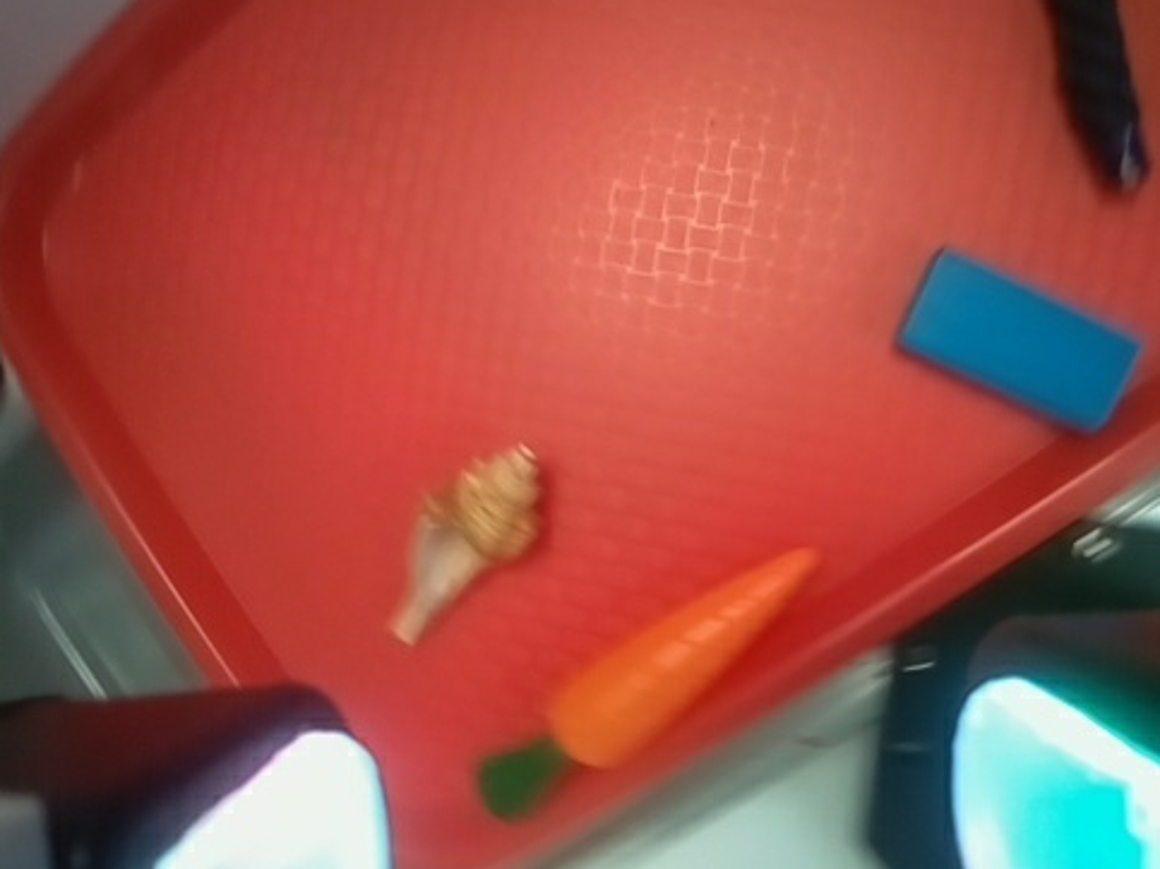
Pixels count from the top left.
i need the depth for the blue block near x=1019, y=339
About 22.3 cm from the camera.
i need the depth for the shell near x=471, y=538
About 23.1 cm from the camera.
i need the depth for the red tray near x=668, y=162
About 23.8 cm from the camera.
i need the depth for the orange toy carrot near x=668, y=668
About 22.6 cm from the camera.
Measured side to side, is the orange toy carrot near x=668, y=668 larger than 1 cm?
Yep.
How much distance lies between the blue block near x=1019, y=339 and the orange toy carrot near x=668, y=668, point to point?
I'd say 13.7 cm.
